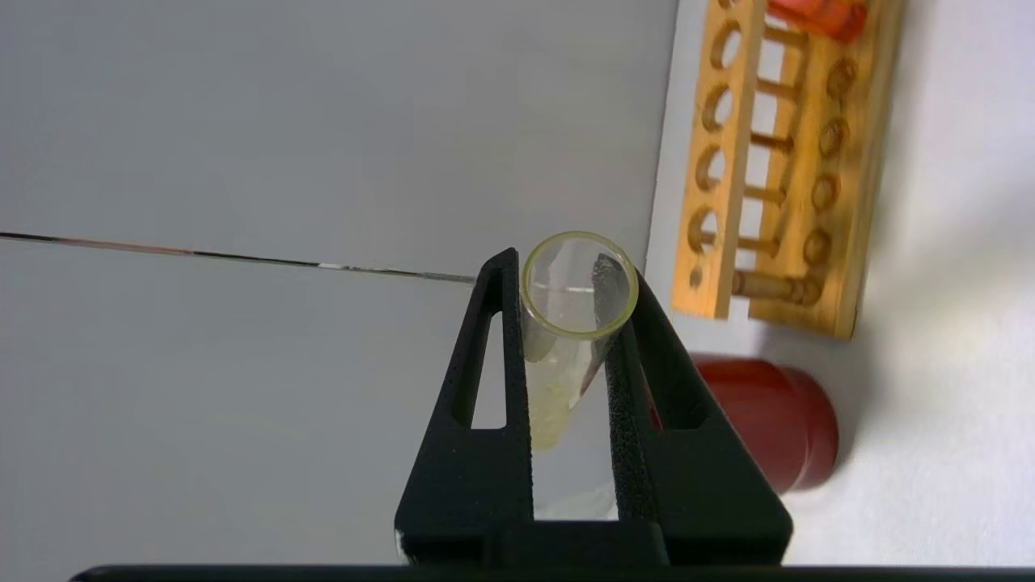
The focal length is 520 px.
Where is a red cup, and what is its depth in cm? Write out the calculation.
Position in the image: (774, 402)
Edge pixels: (746, 358), (823, 481)
Apparent span = √((823 - 746)² + (481 - 358)²) = 145 px
Actual span ≈ 7.3 cm
Depth = focal length · actual span / apparent span = 520 · 7.3 / 145 = 26.2 cm
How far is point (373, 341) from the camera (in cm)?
41.4
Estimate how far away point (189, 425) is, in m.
0.379
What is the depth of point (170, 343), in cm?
37.0
